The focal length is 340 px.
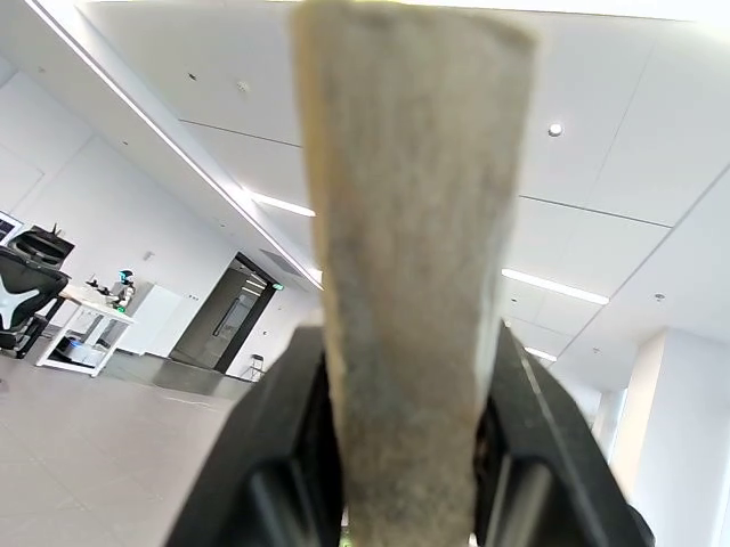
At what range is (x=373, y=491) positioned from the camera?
6.3cm

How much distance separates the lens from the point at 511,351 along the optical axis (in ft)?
0.219

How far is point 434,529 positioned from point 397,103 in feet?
0.242

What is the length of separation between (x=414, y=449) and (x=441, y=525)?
0.061ft

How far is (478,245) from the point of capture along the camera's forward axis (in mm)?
54

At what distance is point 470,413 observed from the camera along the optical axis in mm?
58

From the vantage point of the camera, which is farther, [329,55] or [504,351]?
[504,351]

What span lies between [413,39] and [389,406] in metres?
0.054

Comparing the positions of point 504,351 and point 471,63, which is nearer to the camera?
point 471,63

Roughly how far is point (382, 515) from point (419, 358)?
33 mm

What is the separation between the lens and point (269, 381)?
0.063 meters

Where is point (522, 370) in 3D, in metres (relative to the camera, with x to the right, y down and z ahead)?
(0.026, 0.014, 0.063)

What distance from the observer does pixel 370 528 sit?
6.8 centimetres

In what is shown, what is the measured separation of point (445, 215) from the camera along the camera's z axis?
0.052 m

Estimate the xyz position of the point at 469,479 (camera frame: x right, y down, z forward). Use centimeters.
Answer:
(1.6, 3.3, 6.1)

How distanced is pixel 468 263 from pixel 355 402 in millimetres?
30

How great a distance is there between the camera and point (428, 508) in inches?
2.49

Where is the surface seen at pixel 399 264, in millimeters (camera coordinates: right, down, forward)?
(3, -4, 53)

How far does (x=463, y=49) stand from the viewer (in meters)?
0.045
